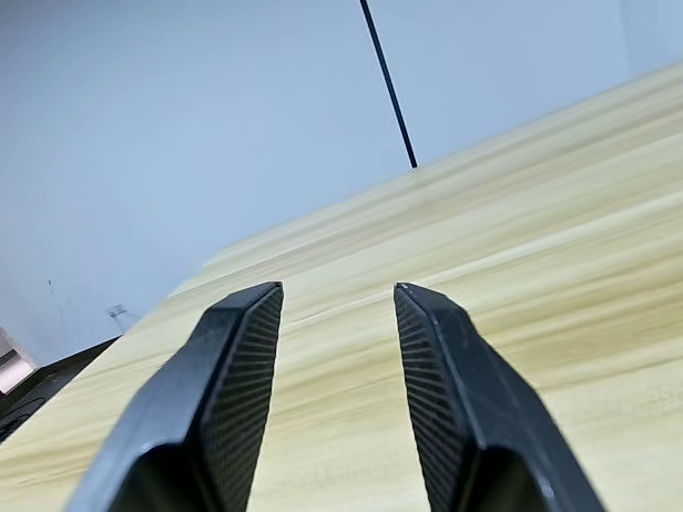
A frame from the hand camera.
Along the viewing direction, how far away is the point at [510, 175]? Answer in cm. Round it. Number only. 47
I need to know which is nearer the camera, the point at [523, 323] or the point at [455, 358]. point at [455, 358]
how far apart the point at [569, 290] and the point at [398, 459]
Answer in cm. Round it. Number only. 15
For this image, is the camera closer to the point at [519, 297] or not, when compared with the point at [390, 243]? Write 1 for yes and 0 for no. 1
